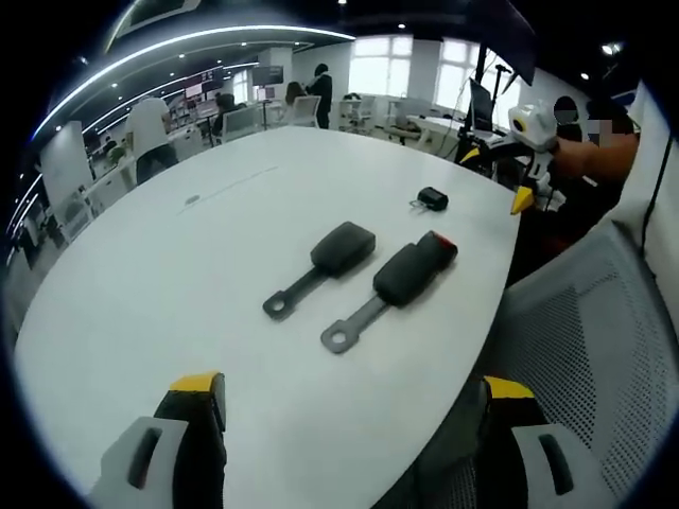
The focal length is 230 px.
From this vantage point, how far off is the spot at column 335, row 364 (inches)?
About 7 in.
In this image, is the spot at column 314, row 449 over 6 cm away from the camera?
Yep
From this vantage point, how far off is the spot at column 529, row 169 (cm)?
I'd say 24 cm.
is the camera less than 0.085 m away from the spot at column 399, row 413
Nope
